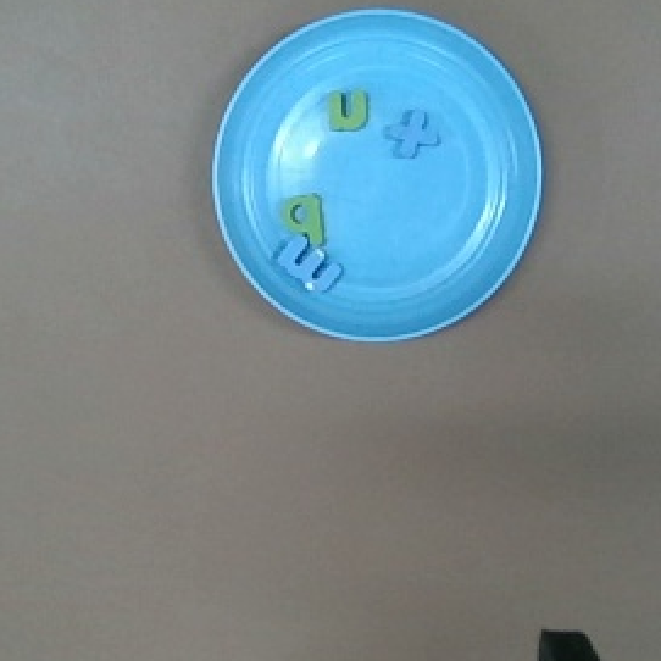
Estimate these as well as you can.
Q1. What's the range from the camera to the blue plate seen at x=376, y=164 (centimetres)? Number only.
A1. 59.1

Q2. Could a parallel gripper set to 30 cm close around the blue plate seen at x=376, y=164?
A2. Yep.

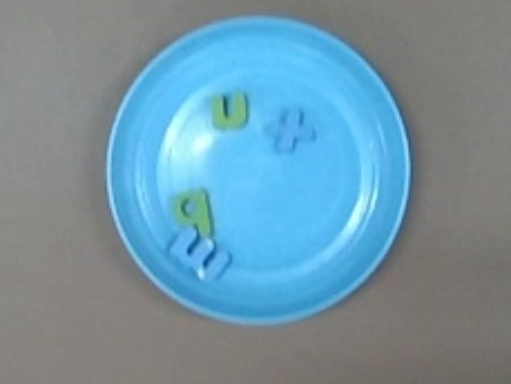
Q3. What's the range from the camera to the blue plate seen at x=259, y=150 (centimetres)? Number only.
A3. 58.6

